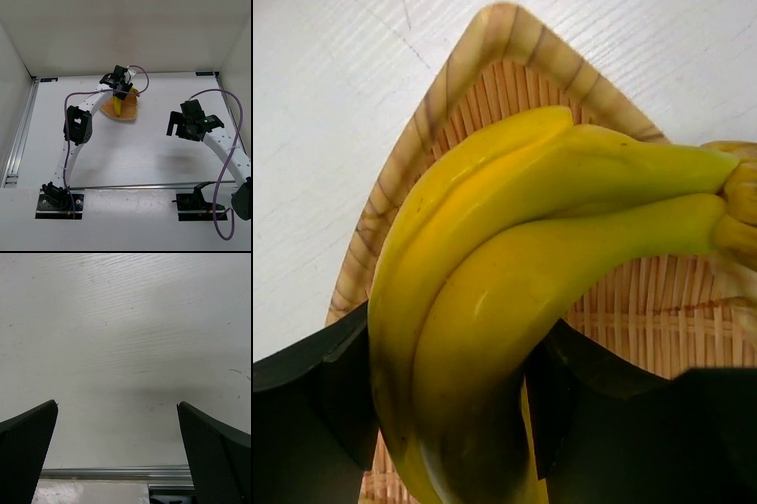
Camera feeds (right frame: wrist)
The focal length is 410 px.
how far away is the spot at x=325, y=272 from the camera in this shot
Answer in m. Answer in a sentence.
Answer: Looking through the camera, the spot at x=325, y=272 is about 0.203 m away.
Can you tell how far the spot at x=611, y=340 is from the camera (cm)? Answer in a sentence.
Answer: The distance between the lens and the spot at x=611, y=340 is 18.3 cm.
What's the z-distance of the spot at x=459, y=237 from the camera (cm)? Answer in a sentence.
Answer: From where the picture was taken, the spot at x=459, y=237 is about 9.1 cm away.
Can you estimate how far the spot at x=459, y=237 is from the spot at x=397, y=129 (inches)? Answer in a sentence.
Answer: The real-world distance between the spot at x=397, y=129 and the spot at x=459, y=237 is approximately 4.5 in.
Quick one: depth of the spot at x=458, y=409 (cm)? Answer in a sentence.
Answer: The spot at x=458, y=409 sits 9.5 cm from the camera.
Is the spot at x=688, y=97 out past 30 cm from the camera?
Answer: No.
